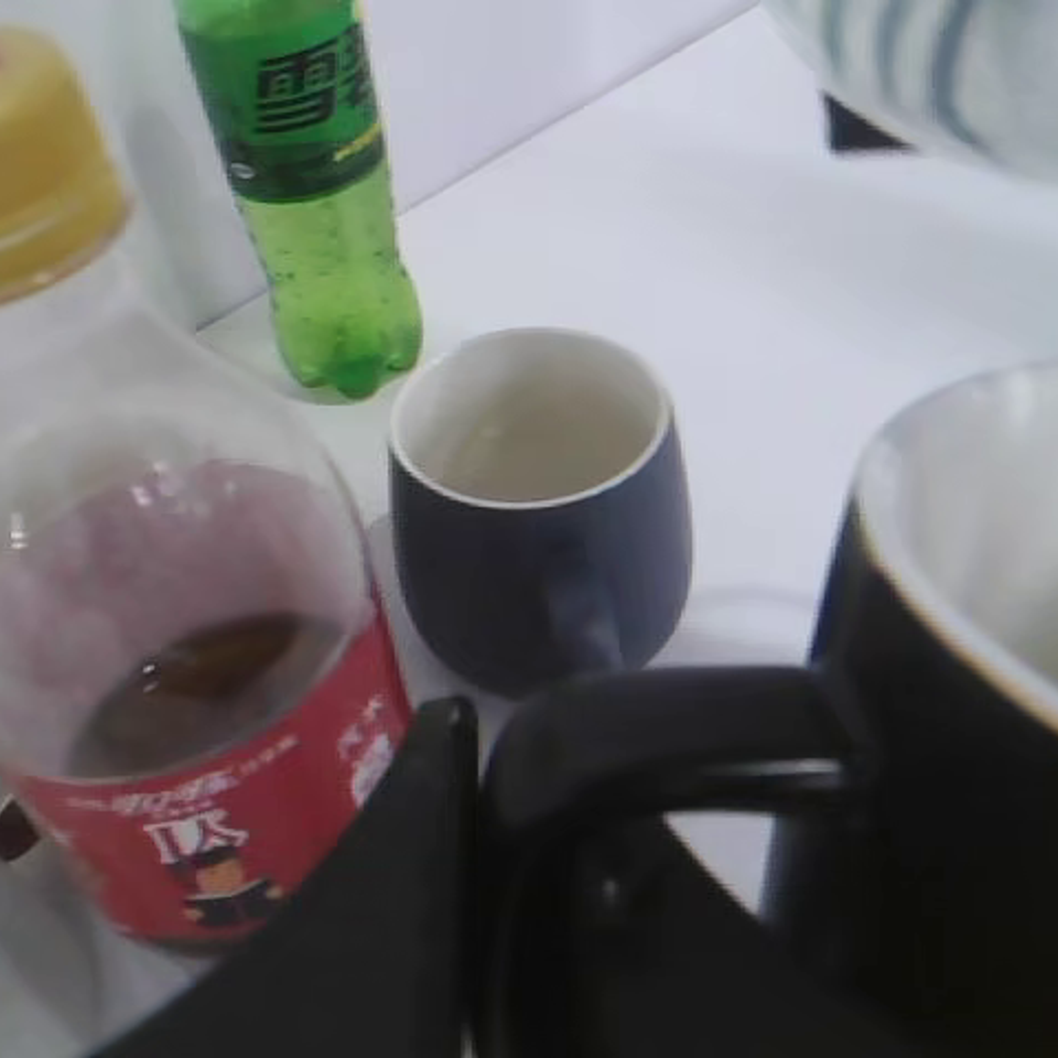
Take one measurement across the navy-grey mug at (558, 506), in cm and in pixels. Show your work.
Real size ≈ 8.2 cm
Opposite edges: (394, 531), (688, 487)
Apparent size = sqrt((688 - 394)^2 + (531 - 487)^2) = 297 px
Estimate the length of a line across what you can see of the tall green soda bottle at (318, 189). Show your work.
Real size ≈ 5.6 cm
Opposite edges: (240, 205), (389, 176)
Apparent size = sqrt((389 - 240)^2 + (205 - 176)^2) = 152 px
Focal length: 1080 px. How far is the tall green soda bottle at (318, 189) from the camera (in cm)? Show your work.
Depth = focal length * real size / apparent size = 1080 * 5.6 / 152 = 39.8 cm
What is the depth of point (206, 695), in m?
0.15
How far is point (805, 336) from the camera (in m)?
0.43
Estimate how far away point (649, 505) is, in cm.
27.9
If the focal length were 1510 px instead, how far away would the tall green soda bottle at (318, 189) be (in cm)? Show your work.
Depth = focal length * real size / apparent size = 1510 * 5.6 / 152 = 55.6 cm
